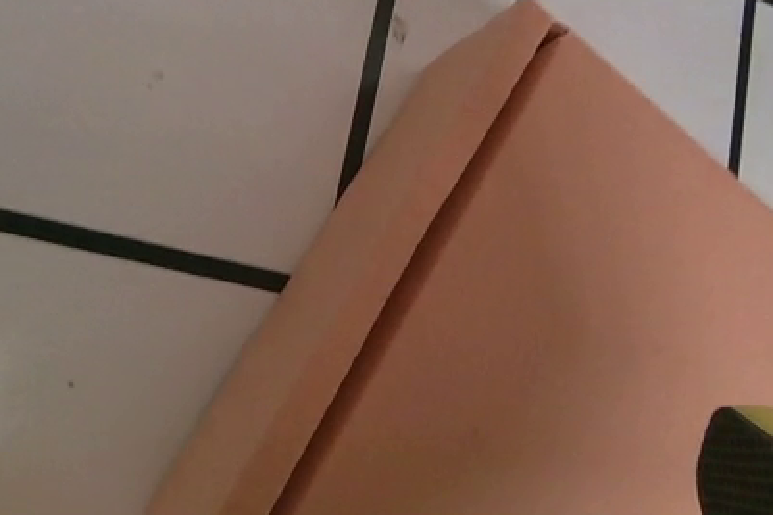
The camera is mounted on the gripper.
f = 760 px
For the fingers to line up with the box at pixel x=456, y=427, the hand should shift 1.7 cm to the right.
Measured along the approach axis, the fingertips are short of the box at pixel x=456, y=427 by 1.3 cm.
